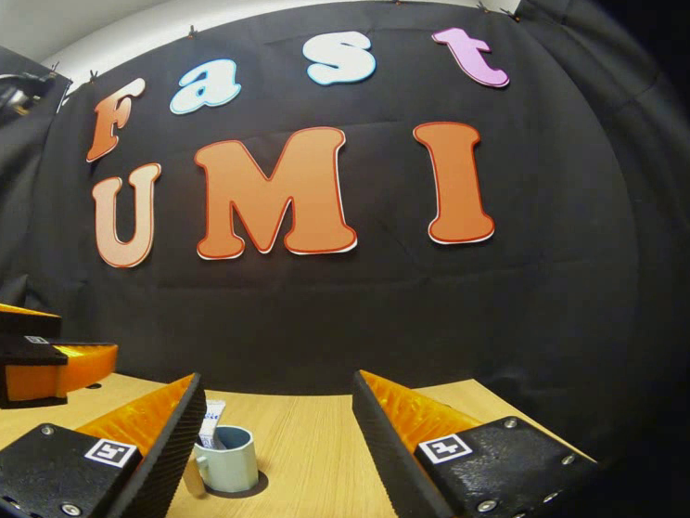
depth at the point at [68, 113] = 627 millimeters
the point at [277, 203] depth (from camera) = 581 millimeters
sensor-to-point at [216, 50] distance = 617 millimeters
distance between the point at [68, 113] and the point at [278, 73] = 895 millimeters
the point at [170, 285] depth (from camera) = 605 millimeters
3D dist the point at [216, 50] to the point at [466, 234] = 881 millimeters
the point at [365, 203] distance from lens = 573 millimeters
